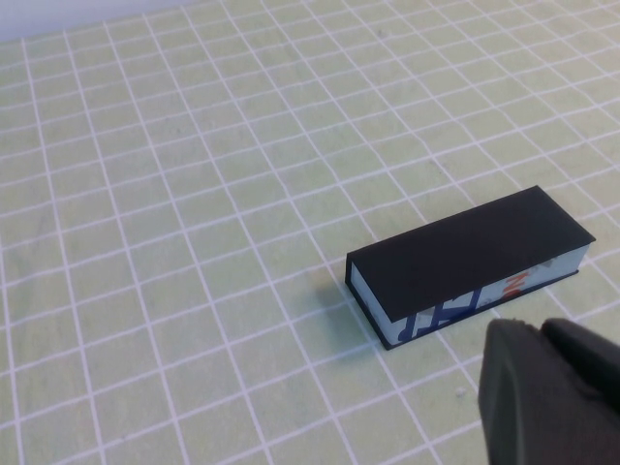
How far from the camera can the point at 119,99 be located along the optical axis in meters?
0.617

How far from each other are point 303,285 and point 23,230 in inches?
9.68

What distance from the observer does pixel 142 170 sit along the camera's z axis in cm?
54.4

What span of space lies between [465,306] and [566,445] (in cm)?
34.8

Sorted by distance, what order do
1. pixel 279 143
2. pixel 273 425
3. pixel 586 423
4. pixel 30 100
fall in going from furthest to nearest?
1. pixel 30 100
2. pixel 279 143
3. pixel 273 425
4. pixel 586 423

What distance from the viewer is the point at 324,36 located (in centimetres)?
68.0

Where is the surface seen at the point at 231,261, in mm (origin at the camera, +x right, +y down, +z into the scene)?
(-61, 16, 470)

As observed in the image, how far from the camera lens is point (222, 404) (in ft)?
1.284

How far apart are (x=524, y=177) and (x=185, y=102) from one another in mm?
342

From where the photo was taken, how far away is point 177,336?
427 millimetres

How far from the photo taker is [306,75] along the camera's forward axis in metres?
0.633

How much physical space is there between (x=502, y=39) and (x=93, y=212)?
47.5cm

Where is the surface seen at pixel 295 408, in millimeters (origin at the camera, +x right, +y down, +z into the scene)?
(-7, 111, 388)

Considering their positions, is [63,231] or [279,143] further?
[279,143]

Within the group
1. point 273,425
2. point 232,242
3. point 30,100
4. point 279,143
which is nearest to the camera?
point 273,425

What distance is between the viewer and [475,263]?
15.90 inches

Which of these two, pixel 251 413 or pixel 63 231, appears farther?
pixel 63 231

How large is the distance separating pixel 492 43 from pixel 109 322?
501 millimetres

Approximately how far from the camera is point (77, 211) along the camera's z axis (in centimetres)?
51.2

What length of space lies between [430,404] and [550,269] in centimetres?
13.3

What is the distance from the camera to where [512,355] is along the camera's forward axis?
95mm

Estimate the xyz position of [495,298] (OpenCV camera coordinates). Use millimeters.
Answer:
(134, 41, 418)
